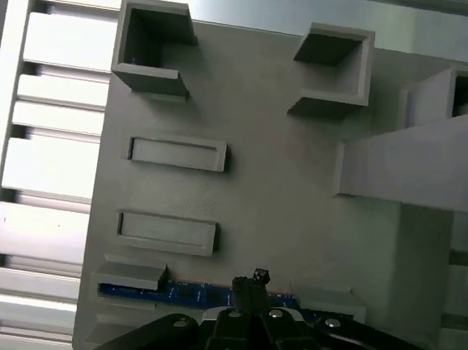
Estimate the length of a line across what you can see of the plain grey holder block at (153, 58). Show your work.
True size ≈ 4.8 cm
Endpoints: (148, 91), (162, 1)
Apparent size = √((162 − 148)² + (91 − 1)²) = 91 px
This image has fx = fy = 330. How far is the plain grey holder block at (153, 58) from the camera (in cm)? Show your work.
Distance from the camera = focal length × true size / apparent size = 330 × 4.8 / 91 = 17.4 cm
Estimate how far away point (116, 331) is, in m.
0.180
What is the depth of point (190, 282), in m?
0.191
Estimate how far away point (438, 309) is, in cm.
19.6
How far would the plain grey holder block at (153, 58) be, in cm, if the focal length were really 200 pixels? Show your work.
Distance from the camera = focal length × true size / apparent size = 200 × 4.8 / 91 = 10.5 cm
